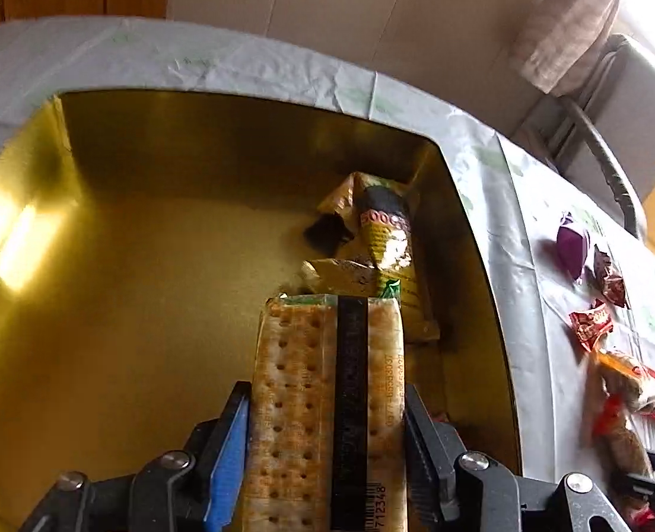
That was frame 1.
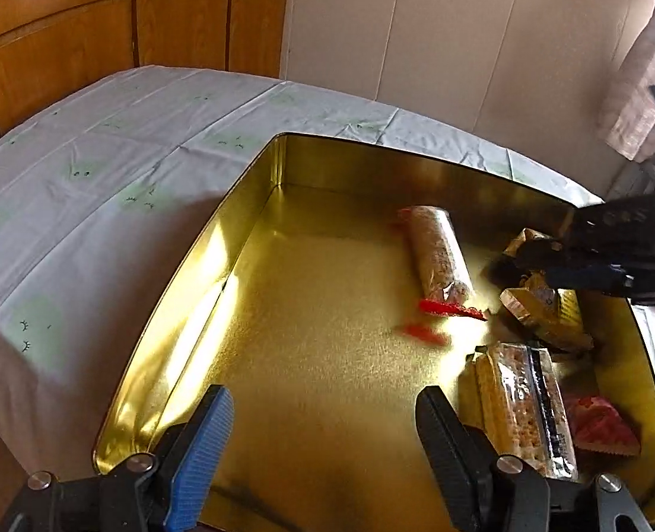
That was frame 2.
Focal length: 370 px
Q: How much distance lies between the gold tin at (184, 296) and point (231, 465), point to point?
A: 8.7cm
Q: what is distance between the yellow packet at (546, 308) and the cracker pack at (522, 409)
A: 8.2cm
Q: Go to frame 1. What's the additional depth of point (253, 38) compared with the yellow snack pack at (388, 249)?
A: 18.5cm
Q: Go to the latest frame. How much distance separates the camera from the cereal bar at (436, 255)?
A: 23.3cm
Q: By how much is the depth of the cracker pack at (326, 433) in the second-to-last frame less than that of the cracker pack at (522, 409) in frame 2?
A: 6.9cm
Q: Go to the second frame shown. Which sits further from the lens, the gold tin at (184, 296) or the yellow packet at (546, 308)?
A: the yellow packet
